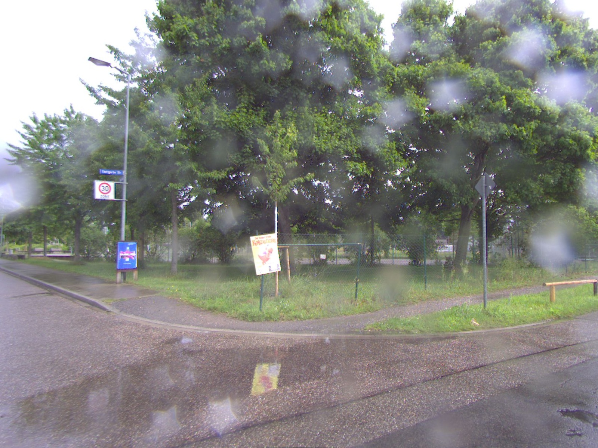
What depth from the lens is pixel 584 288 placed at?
11045 mm

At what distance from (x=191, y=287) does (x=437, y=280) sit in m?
9.21

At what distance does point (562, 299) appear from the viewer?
9.10 metres

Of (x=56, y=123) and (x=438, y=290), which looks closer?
(x=438, y=290)

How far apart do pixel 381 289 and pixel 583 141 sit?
8.93 metres

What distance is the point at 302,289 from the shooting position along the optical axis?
1039 centimetres

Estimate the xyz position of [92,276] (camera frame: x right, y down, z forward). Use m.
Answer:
(-7.86, 1.92, 14.05)

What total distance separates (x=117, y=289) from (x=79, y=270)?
18.2 feet

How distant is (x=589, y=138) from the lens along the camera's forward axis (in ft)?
44.3

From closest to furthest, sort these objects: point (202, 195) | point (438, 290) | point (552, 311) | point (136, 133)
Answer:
point (552, 311)
point (438, 290)
point (136, 133)
point (202, 195)

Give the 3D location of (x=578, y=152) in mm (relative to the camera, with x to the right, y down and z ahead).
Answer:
(9850, -2422, 12907)

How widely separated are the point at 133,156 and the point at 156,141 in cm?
103

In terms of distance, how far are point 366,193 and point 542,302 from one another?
18.1 meters

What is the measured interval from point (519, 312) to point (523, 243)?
24.0 meters

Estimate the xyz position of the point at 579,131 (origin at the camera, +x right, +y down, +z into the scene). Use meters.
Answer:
(9.87, -3.13, 12.88)

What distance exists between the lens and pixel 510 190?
14357mm

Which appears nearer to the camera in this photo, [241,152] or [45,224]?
[241,152]

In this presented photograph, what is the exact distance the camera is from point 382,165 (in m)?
15.5

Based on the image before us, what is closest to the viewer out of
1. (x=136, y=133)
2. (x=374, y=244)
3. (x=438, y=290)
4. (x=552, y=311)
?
(x=552, y=311)

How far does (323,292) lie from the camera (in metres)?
9.94

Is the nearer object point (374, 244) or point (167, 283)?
point (167, 283)

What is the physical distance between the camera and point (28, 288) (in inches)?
467

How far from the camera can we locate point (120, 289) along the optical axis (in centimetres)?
1244
